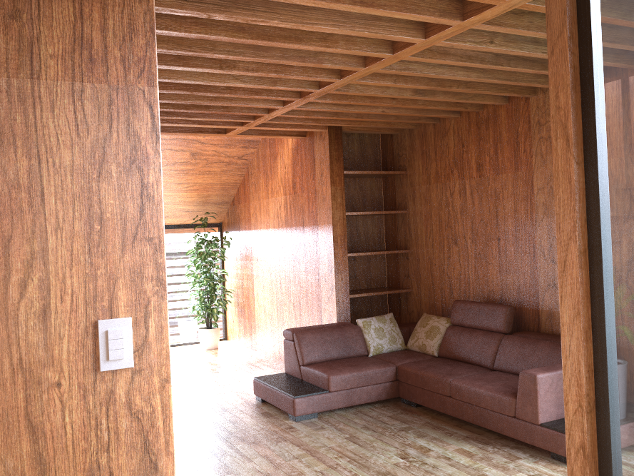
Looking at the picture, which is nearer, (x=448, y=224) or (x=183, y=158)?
(x=448, y=224)

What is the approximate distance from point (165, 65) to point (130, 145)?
6.35ft

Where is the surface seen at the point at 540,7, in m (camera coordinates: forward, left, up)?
(2.74, -0.97, 1.00)

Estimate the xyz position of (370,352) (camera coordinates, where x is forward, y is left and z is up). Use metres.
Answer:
(5.36, -0.45, -0.96)

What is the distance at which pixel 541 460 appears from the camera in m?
3.65

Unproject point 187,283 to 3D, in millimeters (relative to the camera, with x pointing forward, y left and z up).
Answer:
(8162, 1669, -590)

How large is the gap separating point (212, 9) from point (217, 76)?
1191 millimetres

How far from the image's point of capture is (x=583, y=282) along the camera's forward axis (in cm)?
240

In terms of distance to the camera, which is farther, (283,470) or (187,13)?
(283,470)

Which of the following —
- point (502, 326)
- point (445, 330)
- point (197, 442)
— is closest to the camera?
point (197, 442)

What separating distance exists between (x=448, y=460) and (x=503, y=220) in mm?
2054

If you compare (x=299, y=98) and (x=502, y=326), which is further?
(x=502, y=326)

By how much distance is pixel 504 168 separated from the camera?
4962 mm

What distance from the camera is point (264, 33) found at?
3032 mm

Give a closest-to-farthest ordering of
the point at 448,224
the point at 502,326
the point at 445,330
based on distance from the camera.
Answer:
the point at 502,326
the point at 445,330
the point at 448,224

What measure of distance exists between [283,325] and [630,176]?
486cm

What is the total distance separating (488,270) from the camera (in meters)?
5.17

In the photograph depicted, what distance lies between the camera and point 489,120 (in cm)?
508

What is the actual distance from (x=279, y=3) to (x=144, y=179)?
147 cm

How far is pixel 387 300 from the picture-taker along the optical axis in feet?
21.3

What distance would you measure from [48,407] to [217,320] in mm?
6913

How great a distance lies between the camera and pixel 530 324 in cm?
480

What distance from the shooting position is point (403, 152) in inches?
241
